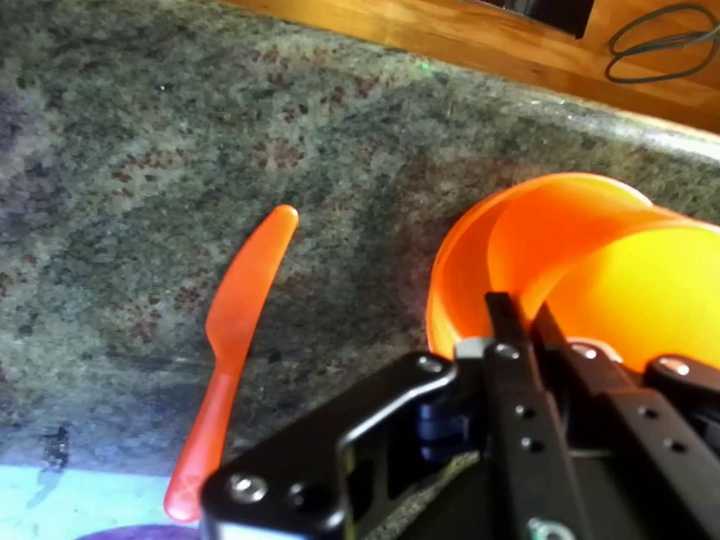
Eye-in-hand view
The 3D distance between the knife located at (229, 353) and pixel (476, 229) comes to 13.3 cm.
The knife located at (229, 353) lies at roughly 27.1 cm from the camera.
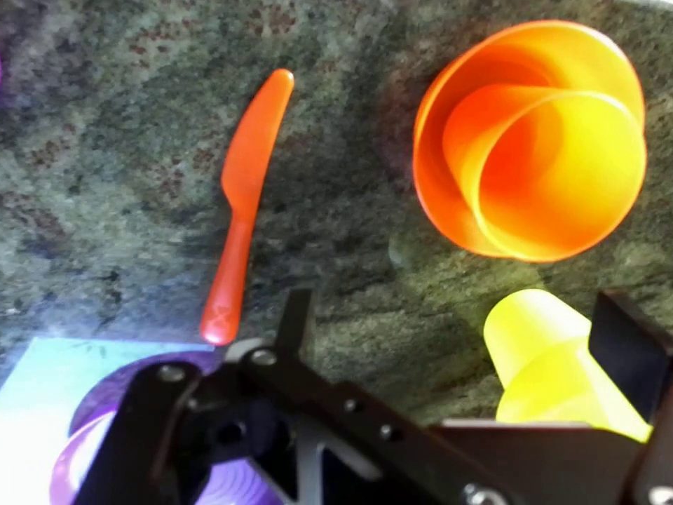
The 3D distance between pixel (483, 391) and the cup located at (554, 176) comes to 18.4 cm.
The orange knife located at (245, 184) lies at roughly 28.7 cm from the camera.
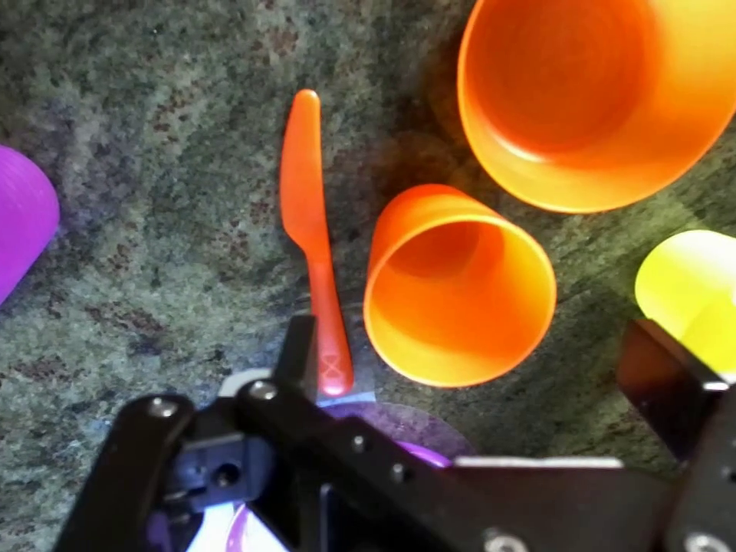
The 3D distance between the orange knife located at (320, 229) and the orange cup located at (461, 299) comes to 8.1 cm.
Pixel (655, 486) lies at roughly 9.1 cm from the camera.
